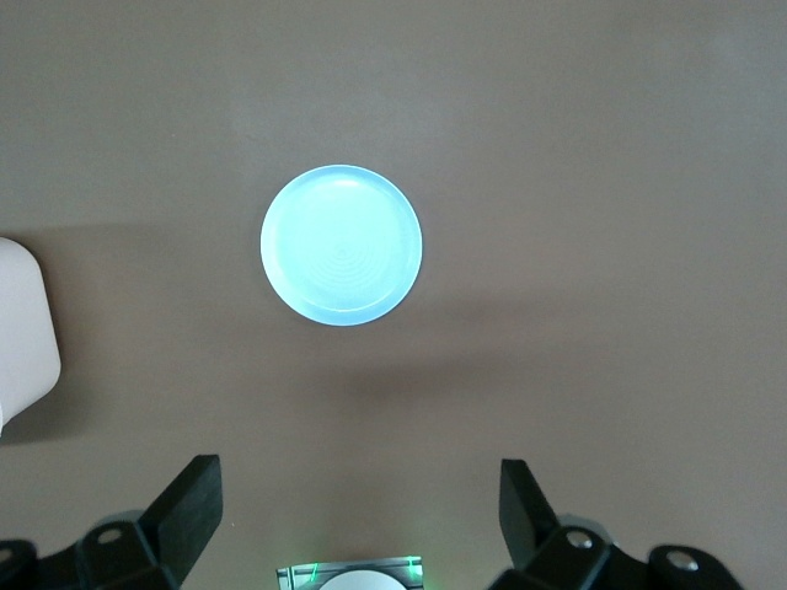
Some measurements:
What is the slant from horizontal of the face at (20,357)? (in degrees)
77 deg
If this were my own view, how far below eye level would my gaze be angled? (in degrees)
79 deg
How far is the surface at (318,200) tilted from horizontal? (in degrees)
2 deg
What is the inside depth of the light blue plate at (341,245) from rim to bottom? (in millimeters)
10 mm
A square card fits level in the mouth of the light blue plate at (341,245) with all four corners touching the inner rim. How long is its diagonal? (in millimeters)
172 mm
